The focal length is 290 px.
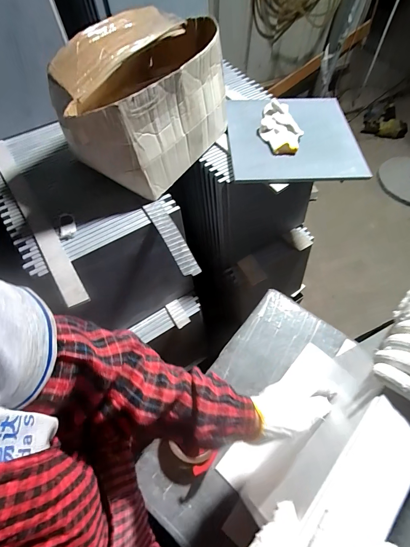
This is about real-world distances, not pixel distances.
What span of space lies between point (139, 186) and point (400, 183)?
5.503ft

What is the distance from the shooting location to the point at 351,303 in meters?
1.34

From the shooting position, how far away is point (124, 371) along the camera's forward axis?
11.44 inches

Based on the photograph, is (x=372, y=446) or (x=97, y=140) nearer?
(x=372, y=446)

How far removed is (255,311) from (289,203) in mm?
371

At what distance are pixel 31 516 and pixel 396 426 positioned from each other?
311 millimetres

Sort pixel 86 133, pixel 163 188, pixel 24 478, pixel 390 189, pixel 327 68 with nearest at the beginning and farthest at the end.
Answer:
pixel 24 478 → pixel 86 133 → pixel 163 188 → pixel 327 68 → pixel 390 189

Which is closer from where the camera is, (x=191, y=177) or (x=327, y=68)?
(x=191, y=177)

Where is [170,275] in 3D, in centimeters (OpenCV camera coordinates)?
(-8.6, 0.5, 73.2)

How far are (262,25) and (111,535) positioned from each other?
185.7cm

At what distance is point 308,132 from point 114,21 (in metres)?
0.47

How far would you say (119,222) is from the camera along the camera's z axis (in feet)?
1.97

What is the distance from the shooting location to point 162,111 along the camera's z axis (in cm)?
52.9

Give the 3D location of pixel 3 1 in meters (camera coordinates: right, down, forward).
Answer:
(-0.410, -0.551, 0.594)

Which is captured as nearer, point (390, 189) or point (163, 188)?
point (163, 188)

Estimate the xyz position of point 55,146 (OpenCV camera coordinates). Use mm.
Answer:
(-359, -305, 701)

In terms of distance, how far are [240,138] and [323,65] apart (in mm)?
679

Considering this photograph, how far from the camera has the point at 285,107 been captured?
0.72 m

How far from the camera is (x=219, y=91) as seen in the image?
635mm

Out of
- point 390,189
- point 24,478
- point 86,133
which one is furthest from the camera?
point 390,189

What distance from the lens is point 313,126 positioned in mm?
716

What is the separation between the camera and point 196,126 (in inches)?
24.10

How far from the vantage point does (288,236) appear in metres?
0.92
